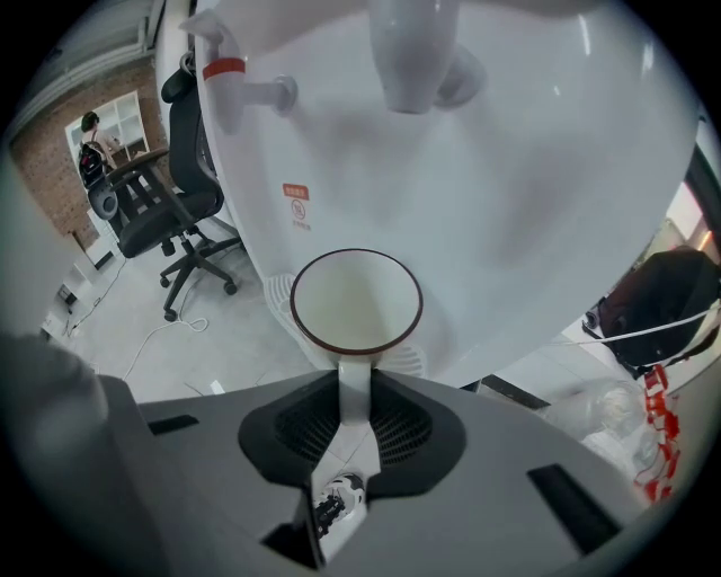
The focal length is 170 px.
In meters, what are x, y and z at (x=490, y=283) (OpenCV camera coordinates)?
(0.070, -0.001, 0.077)

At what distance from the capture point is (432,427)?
4.7cm

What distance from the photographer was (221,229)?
3.588 feet

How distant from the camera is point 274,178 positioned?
0.408 ft

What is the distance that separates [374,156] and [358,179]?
0.056ft

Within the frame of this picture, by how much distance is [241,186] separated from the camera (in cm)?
13.3

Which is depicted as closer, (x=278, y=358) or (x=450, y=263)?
(x=450, y=263)

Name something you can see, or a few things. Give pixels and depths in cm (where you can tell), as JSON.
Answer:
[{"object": "drip grille", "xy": [279, 301], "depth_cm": 22.0}, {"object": "red-tagged tap", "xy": [231, 70]}, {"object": "white cup", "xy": [356, 299]}, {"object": "white water dispenser", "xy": [508, 191]}, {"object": "white tap", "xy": [407, 56]}]

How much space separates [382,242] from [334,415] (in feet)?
0.36

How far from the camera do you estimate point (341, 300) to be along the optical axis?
4.23 inches

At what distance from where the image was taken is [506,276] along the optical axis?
7.1cm

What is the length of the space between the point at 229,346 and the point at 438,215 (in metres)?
0.83

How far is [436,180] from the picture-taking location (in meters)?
0.07

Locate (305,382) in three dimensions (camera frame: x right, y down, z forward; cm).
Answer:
(-2.8, 5.1, 8.1)

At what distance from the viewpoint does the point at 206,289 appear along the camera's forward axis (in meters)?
0.77

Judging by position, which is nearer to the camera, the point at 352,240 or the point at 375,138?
the point at 375,138

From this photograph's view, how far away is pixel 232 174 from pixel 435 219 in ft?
0.59

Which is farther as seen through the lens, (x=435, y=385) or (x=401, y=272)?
(x=401, y=272)
